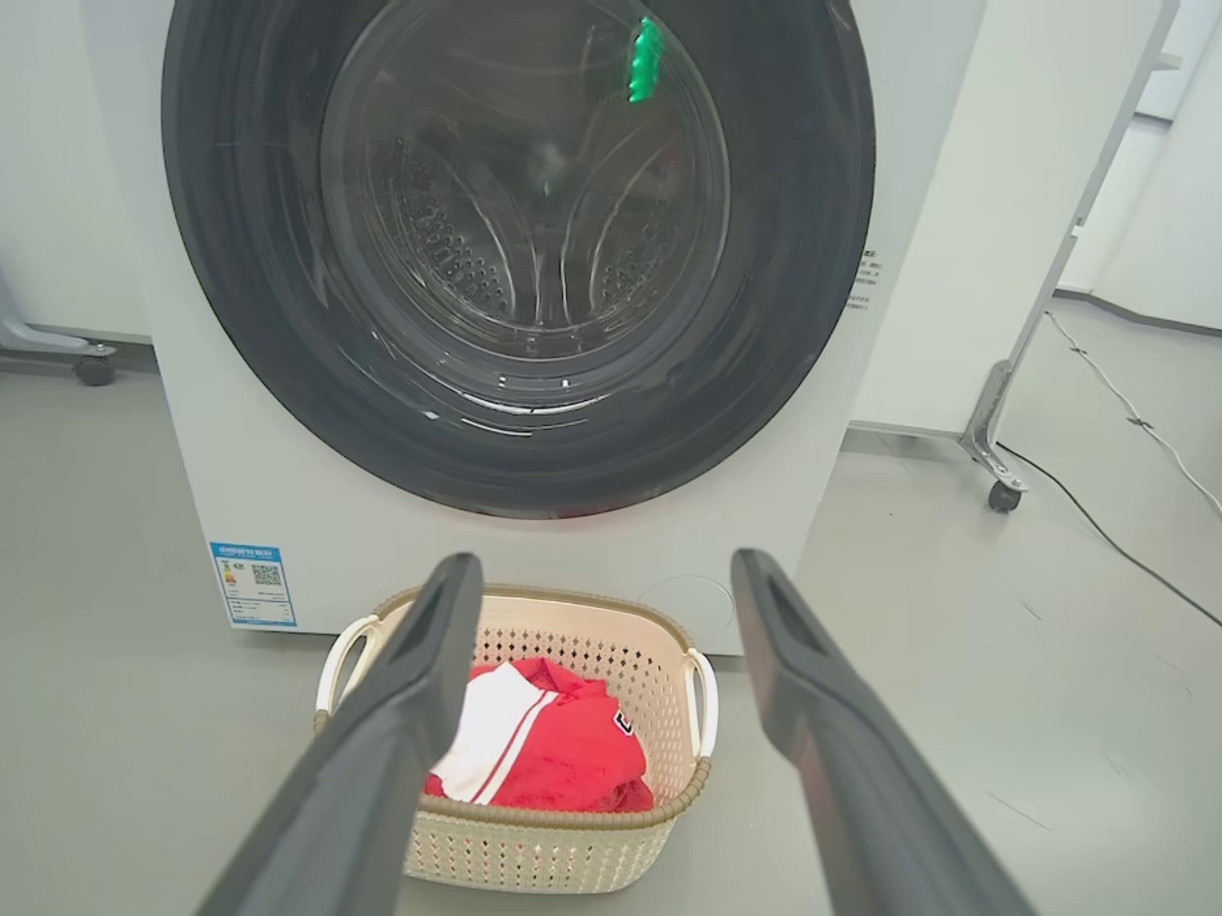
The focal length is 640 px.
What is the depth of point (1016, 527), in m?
1.12
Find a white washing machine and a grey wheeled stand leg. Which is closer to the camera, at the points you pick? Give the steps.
White washing machine: pixel (522, 220), depth ≈ 51.7 cm
Grey wheeled stand leg: pixel (980, 435), depth ≈ 123.2 cm
Comparison: 51.7 < 123.2
Closer to the camera: white washing machine
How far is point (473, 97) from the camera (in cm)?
47.1
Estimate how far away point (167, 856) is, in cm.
44.1
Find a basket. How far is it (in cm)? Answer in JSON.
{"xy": [481, 847], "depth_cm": 44.6}
